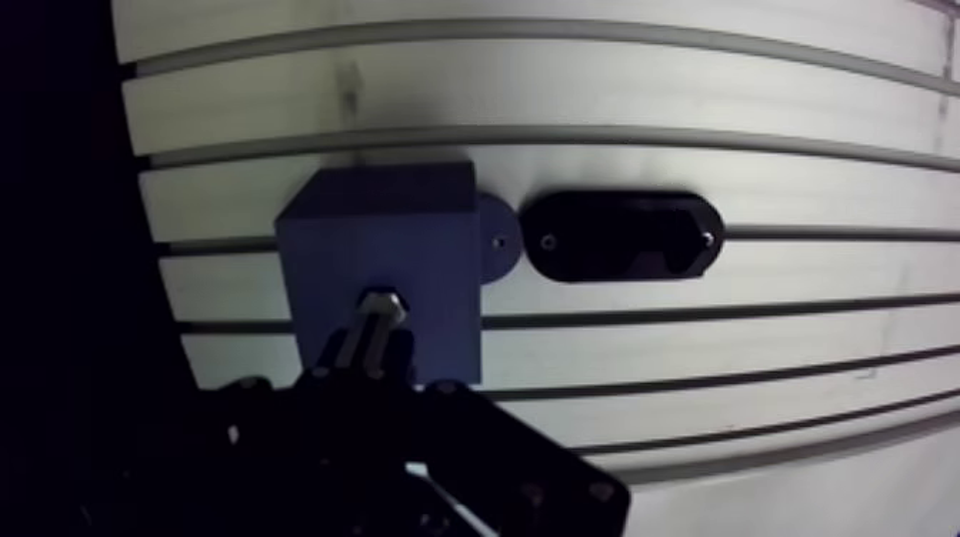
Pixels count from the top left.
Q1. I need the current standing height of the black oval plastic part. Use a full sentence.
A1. As it sits, the black oval plastic part is 3.9 cm tall.

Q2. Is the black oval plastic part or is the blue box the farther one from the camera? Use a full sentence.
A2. Given the black oval plastic part and the blue box, the farther one from the lens is the black oval plastic part.

